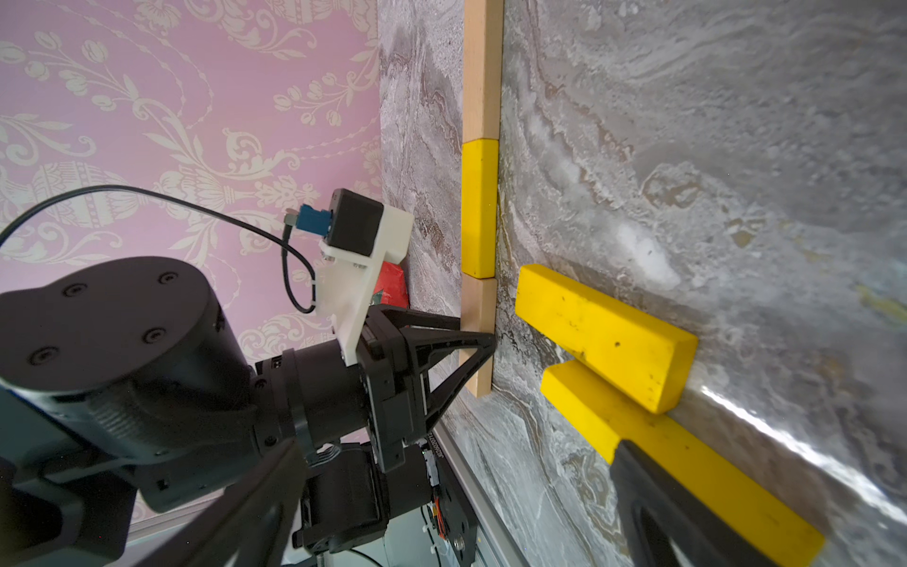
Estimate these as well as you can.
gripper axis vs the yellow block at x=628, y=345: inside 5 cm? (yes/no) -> No
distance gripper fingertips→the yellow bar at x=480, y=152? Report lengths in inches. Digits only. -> 7.0
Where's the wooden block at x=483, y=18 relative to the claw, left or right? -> right
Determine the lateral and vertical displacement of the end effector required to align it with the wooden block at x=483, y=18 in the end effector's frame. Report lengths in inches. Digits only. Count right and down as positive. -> 0.7, -5.3
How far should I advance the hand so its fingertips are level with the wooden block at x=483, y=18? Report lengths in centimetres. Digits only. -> 18.5
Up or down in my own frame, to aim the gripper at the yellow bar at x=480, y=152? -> up
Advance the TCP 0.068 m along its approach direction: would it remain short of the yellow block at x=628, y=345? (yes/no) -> No
